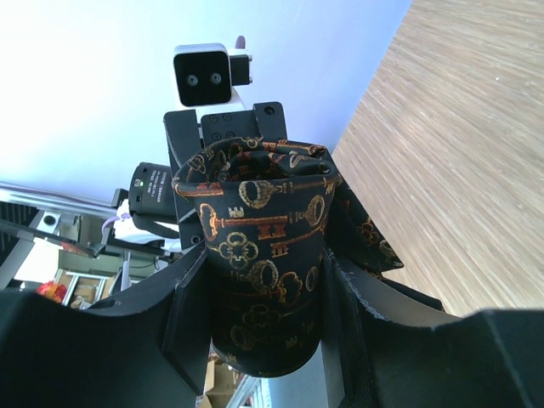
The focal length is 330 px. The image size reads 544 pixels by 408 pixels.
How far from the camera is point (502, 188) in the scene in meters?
0.357

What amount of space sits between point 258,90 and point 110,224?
1.339 feet

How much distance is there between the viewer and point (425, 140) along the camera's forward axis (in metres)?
0.482

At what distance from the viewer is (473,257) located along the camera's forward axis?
0.373 m

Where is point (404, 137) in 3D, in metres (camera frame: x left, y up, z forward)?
(-0.209, 0.106, 0.529)

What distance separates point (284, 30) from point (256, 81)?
0.113 meters

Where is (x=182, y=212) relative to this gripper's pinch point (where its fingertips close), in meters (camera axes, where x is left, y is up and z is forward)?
(0.057, 0.012, 0.070)

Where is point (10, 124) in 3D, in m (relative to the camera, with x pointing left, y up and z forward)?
(0.545, 0.164, 0.683)

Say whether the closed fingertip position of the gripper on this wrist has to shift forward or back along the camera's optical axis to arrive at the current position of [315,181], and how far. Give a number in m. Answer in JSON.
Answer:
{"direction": "back", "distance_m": 0.047}

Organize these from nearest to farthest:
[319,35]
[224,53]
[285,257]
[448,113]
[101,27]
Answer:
[285,257]
[224,53]
[448,113]
[101,27]
[319,35]

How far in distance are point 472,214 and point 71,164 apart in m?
0.792

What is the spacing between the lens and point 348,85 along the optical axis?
73.3 cm

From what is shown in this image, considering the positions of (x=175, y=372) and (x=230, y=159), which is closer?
(x=175, y=372)

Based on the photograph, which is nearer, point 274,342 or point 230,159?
point 274,342

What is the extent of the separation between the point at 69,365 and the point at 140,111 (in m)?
0.739

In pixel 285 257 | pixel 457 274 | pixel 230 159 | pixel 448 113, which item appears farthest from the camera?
pixel 448 113

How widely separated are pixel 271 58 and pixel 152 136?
1.016 feet

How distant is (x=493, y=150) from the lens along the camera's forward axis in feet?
1.237

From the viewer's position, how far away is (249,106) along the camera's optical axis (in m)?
0.737

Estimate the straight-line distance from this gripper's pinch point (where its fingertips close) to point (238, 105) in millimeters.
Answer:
161

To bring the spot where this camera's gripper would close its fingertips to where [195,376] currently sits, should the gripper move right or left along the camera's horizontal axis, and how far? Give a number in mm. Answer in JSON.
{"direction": "left", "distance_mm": 20}

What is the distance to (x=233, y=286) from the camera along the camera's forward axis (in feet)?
0.352

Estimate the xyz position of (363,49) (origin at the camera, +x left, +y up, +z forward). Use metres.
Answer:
(-0.187, 0.321, 0.689)

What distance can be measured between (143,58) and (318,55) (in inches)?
13.75

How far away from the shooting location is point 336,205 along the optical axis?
5.53 inches

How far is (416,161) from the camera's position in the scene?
19.37 inches

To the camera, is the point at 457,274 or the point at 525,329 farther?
the point at 457,274
